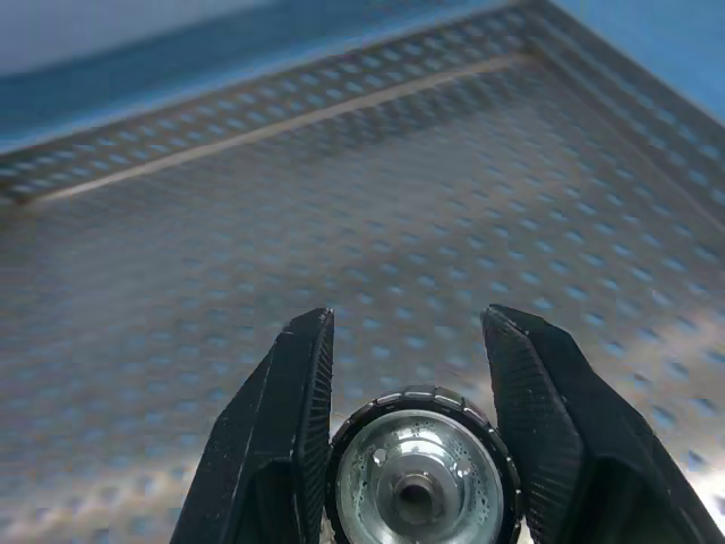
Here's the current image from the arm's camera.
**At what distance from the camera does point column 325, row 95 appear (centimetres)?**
34.6 centimetres.

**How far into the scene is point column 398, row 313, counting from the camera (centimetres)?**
22.0 centimetres.

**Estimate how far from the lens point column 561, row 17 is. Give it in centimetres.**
31.9 centimetres.

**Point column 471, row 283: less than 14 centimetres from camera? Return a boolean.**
False

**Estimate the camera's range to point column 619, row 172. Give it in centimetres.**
24.9 centimetres.

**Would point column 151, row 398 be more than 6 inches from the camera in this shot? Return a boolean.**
True

